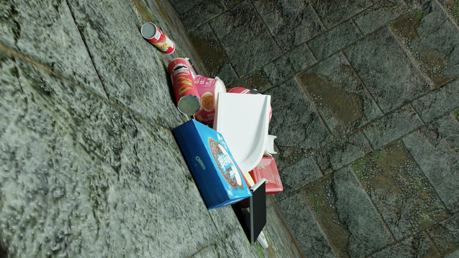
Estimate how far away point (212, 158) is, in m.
0.777
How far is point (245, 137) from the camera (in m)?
1.042
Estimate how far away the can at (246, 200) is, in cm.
98.5
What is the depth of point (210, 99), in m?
1.066
